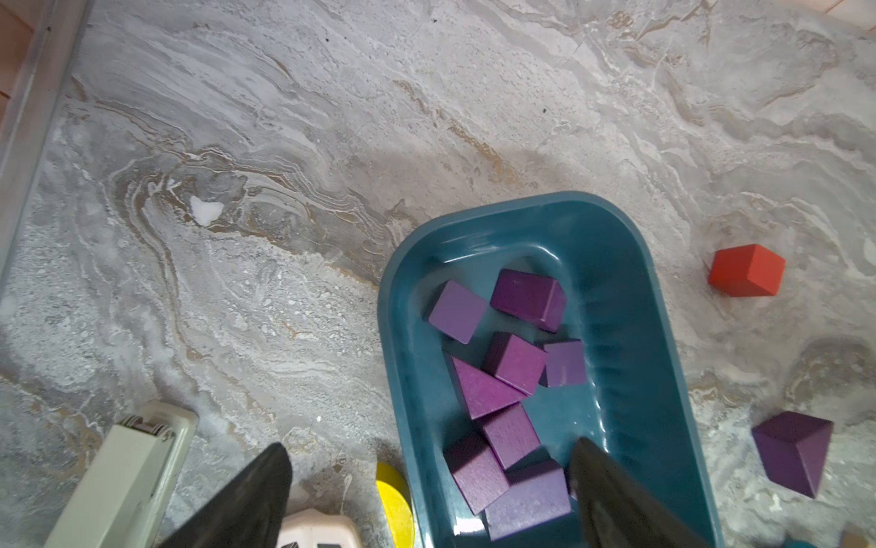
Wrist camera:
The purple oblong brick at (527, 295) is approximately 0.032 metres in width.
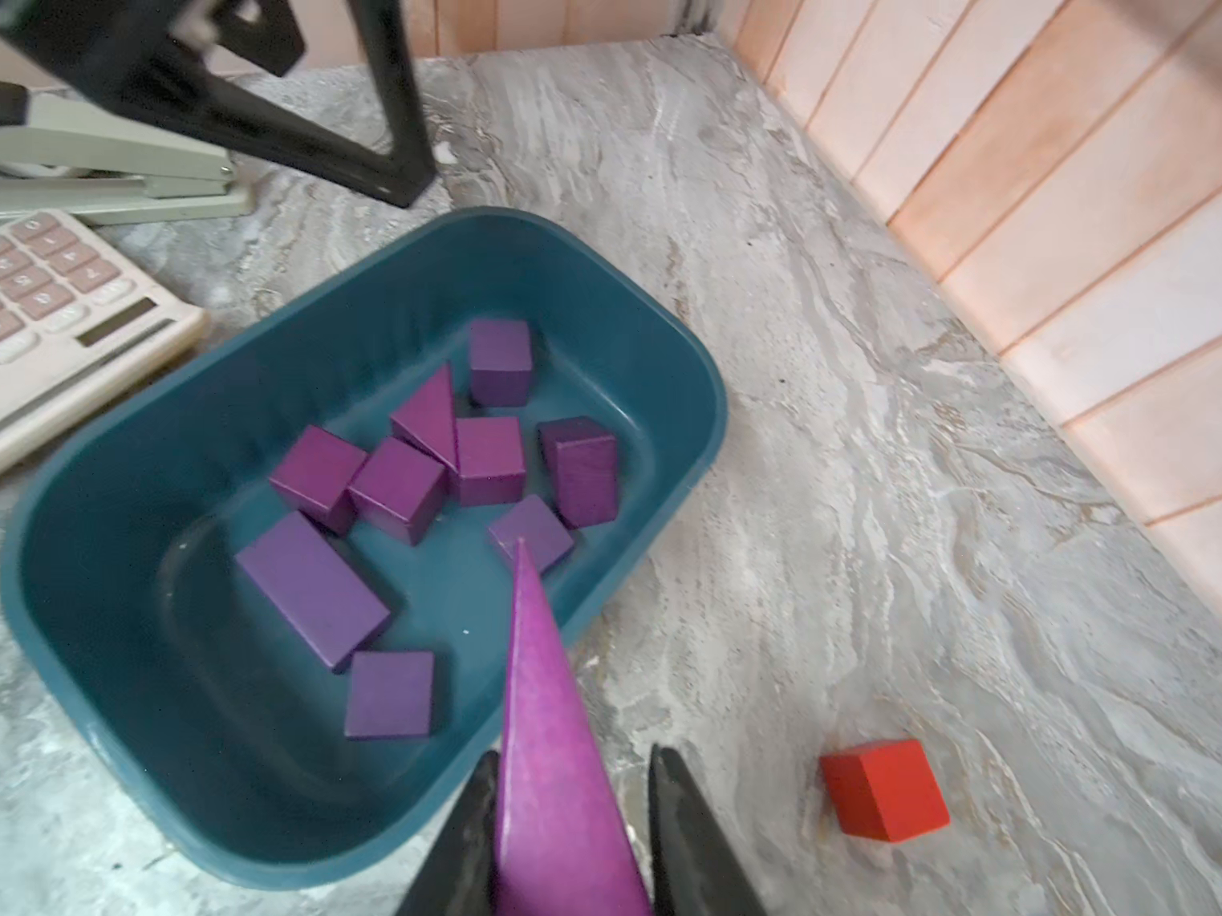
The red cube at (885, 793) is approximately 0.041 metres in width.
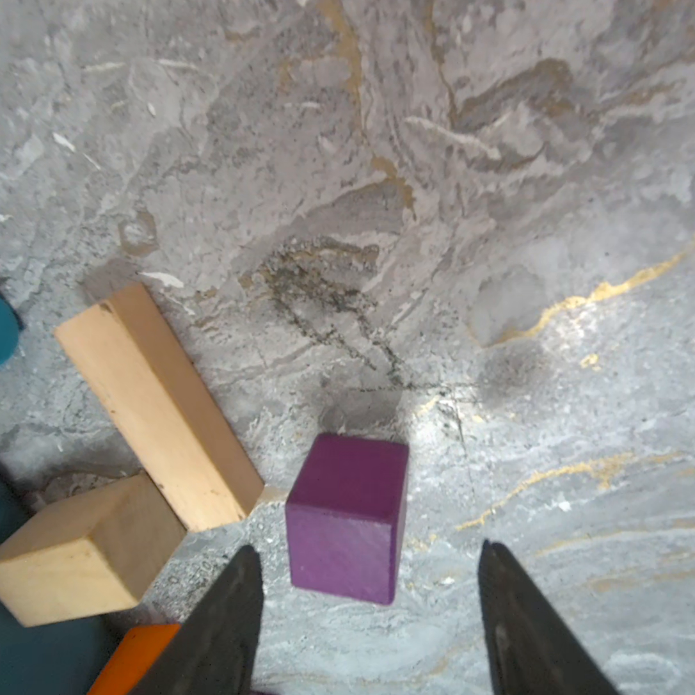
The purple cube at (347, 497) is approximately 0.030 metres in width.
